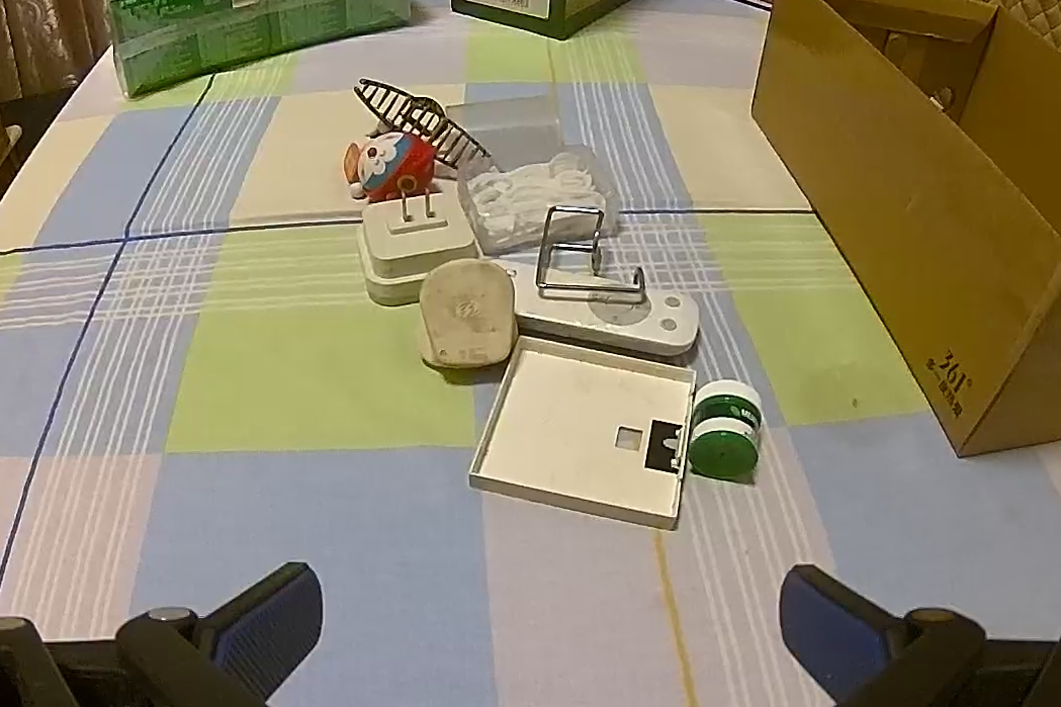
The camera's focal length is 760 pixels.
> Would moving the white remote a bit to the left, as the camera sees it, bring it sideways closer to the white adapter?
yes
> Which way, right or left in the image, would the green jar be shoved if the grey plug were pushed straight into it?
right
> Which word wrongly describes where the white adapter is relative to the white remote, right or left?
right
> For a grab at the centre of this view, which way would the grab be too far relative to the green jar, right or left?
left
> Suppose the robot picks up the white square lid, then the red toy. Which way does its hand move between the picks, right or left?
left
